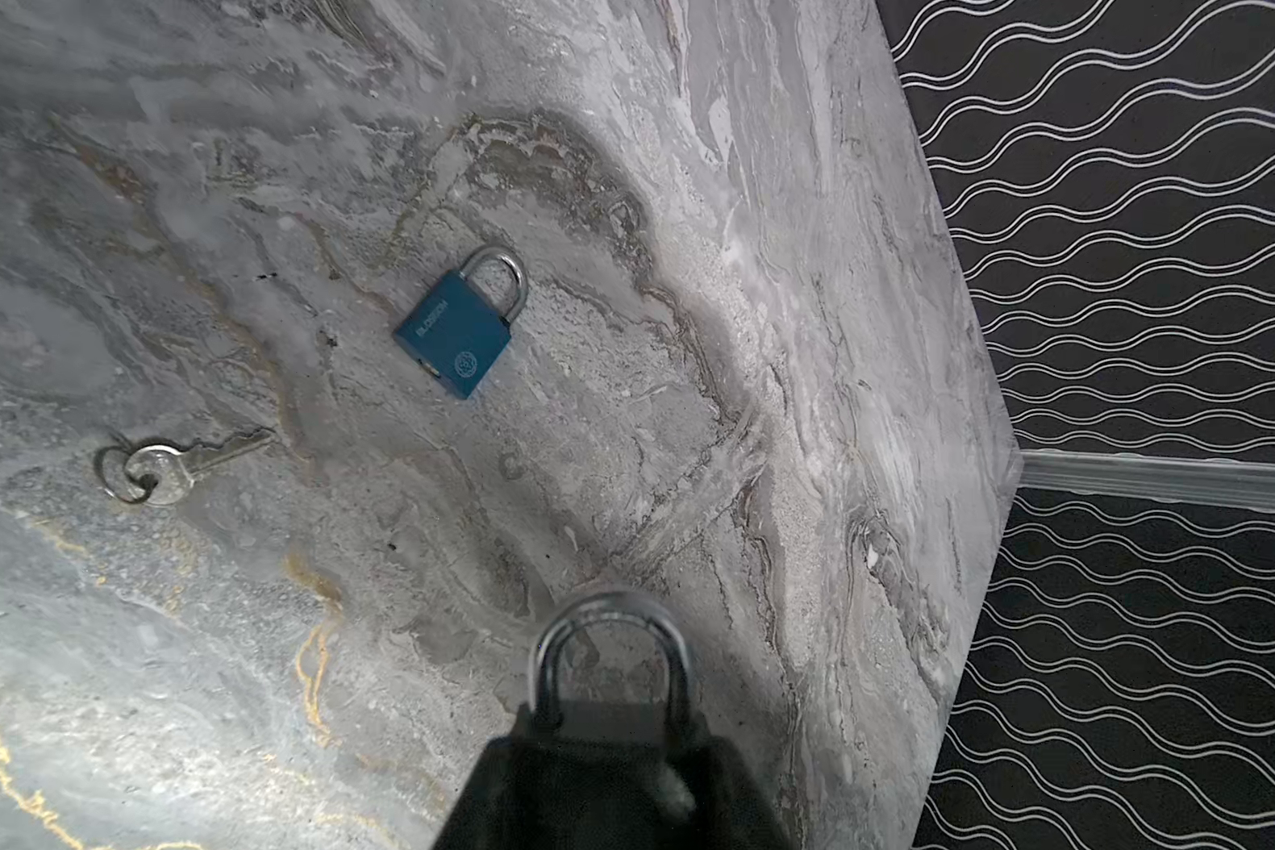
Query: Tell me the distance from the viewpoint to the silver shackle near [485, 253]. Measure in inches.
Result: Around 9.4 in.
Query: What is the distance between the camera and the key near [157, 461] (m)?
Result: Close to 0.175 m.
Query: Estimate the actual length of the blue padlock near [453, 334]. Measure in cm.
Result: Estimated 6.4 cm.
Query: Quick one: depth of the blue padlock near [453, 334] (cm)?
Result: Roughly 22.0 cm from the viewpoint.
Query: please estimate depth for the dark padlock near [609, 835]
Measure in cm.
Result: Somewhere near 7.3 cm.
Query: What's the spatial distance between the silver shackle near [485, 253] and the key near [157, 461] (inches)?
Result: Roughly 5.5 in in a straight line.
